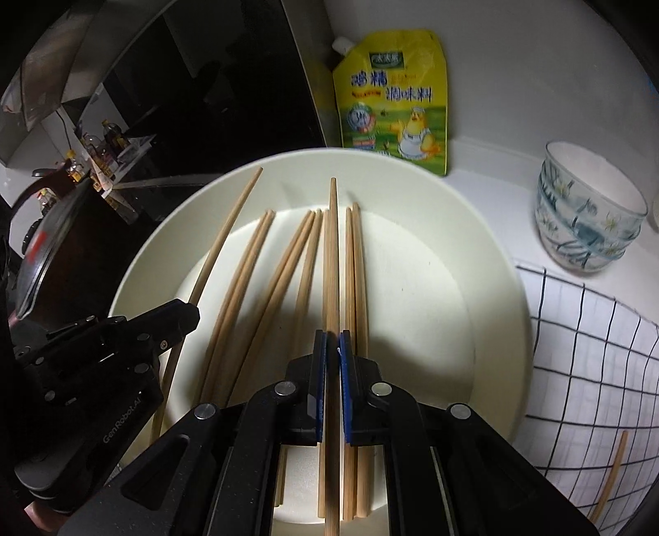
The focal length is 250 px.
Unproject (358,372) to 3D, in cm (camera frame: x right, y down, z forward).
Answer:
(1.0, 3.4, 9.0)

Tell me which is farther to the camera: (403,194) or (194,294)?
(403,194)

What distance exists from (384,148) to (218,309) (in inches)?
9.45

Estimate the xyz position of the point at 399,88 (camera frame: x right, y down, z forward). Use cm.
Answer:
(7.3, -20.4, 20.4)

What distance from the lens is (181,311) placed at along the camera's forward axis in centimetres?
14.0

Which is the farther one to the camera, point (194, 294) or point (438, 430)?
point (194, 294)

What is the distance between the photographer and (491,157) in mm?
228

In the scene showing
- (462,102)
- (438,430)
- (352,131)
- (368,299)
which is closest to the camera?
(438,430)

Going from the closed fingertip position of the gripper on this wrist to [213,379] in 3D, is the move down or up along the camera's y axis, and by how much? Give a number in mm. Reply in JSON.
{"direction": "down", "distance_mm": 35}

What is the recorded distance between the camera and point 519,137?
0.627ft

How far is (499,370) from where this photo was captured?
10.4cm

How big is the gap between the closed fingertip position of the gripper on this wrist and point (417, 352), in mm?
58

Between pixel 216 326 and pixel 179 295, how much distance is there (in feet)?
0.230

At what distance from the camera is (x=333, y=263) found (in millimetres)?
168

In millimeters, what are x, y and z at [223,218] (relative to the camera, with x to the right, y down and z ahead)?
(-105, -61, 227)

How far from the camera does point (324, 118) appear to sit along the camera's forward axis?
0.227 m

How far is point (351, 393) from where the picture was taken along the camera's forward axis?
3.06 inches

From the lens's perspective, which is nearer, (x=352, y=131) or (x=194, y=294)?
(x=194, y=294)

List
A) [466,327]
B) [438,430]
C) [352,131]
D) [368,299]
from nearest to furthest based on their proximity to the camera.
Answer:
1. [438,430]
2. [466,327]
3. [368,299]
4. [352,131]

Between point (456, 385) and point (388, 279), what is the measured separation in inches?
3.51

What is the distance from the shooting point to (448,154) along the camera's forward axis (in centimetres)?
25.2

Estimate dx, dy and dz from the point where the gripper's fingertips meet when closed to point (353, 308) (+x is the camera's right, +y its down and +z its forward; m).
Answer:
(0.014, -0.018, 0.039)

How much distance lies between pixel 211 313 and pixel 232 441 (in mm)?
155

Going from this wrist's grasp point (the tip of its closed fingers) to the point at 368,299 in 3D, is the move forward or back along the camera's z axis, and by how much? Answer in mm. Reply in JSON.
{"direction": "forward", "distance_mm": 47}

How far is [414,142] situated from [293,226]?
0.162 meters

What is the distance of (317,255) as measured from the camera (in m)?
0.204

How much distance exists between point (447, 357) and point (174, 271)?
0.245 m
